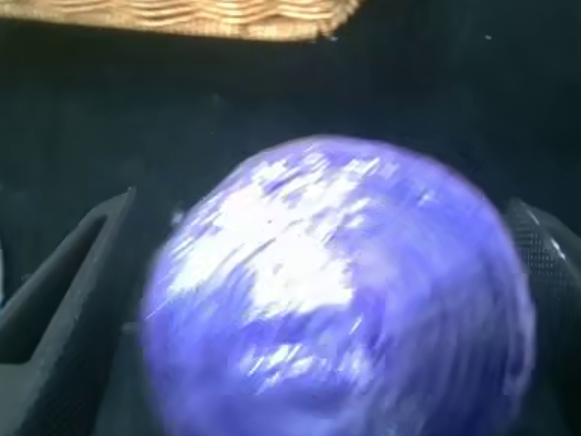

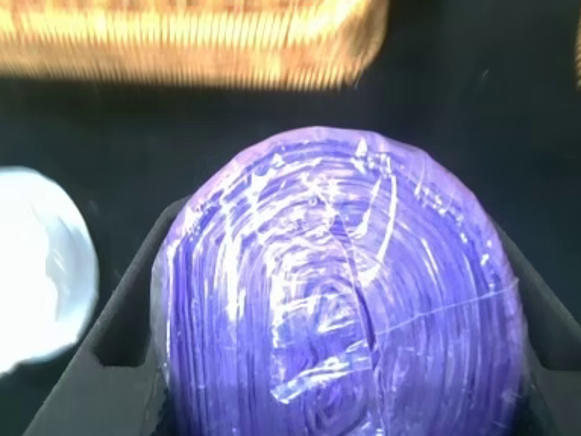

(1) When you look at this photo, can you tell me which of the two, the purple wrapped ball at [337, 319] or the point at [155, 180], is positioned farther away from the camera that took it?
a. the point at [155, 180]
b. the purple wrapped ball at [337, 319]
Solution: a
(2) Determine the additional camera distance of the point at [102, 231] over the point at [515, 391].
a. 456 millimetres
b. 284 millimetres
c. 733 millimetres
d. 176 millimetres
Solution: d
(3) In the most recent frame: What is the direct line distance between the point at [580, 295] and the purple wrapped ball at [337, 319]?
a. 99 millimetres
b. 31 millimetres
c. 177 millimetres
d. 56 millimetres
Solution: c
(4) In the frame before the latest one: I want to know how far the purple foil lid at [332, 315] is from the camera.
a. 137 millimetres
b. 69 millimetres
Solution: b
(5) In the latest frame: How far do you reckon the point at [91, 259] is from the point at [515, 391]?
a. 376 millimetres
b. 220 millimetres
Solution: b
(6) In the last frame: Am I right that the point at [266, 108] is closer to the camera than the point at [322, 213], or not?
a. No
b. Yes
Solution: a
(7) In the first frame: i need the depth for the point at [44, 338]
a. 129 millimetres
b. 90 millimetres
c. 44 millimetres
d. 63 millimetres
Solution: b
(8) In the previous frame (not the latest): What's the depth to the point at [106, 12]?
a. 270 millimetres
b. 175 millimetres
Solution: b
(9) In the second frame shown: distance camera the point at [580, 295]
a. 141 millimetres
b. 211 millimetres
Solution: b
